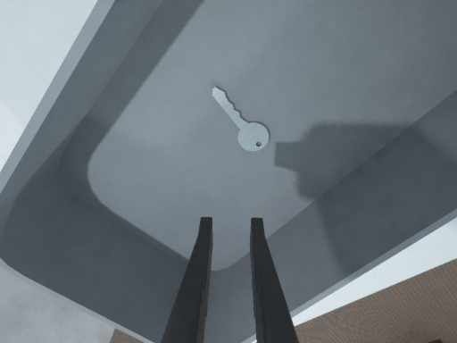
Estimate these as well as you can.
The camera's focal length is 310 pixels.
Along the direction of approach, how far does the bin at [183, 160] lie ahead of the tips?
Options: 3.7 in | 2.0 in
3.7 in
Along the direction of approach, how far does the key at [245, 128] lie ahead of the tips?
Options: 6.0 in | 3.5 in
3.5 in
Along the direction of approach, how far does the surface at [349, 108] lie ahead of the tips?
Options: 6.6 in | 3.6 in
3.6 in
Along the direction of approach, how far does the surface at [253, 175] lie ahead of the tips?
Options: 3.7 in | 7.0 in
3.7 in
Along the direction of approach, how far does the surface at [200, 186] lie ahead of the tips?
Options: 6.3 in | 3.7 in
3.7 in
